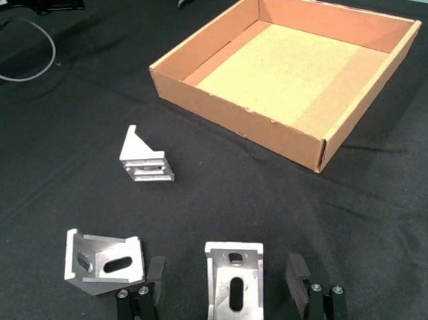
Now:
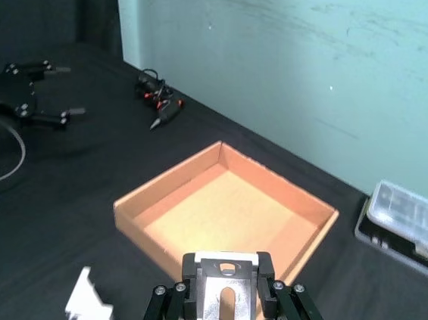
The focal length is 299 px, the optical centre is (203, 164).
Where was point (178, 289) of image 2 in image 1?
on the gripper
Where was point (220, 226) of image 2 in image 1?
[272, 74]
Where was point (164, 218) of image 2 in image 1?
[207, 79]
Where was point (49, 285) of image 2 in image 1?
[106, 154]
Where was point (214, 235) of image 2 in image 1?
[266, 84]
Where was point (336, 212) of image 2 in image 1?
[417, 23]
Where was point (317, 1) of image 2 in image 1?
out of view
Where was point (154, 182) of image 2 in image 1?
[188, 41]
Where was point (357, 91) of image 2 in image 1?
out of view
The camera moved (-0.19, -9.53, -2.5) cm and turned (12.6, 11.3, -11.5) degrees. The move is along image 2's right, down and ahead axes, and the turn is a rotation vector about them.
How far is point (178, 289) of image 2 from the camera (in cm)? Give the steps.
In image 1: it moves with the camera, so can't triangulate
Depth: about 13.8 cm
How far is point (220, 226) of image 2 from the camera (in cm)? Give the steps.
In image 1: (272, 74)
Lens distortion: small
Without the rotation = (272, 74) rotated by (-12.6, -11.3, 11.5) degrees = (220, 152)
Parallax in y = 152 - 226 = -74 px
Pixels from centre = 152 - 164 = -12 px
Depth = (focal length * move down - pixels from centre * move ahead) / parallax = (299 * (-9.53) - (-12) * (-2.5)) / (-74) = (-2849.47 - 30) / (-74) = -2879.47 / (-74) = 38.9 cm
